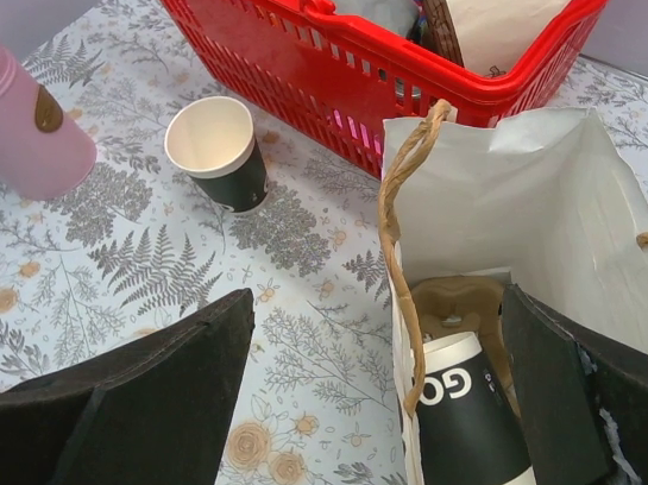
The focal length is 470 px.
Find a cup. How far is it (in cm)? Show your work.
Position in the image: (209, 142)
Opposite edges: (200, 100), (228, 210)
Span in the image = √((228 - 200)² + (210 - 100)²) = 114 px
True span ≈ 11.3 cm
Depth = focal length · true span / span in the image = 470 · 11.3 / 114 = 46.6 cm
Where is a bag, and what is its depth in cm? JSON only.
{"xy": [532, 197], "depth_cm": 29.0}
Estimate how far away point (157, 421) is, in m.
0.09
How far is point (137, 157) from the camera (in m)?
0.57
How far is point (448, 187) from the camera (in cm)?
27.2
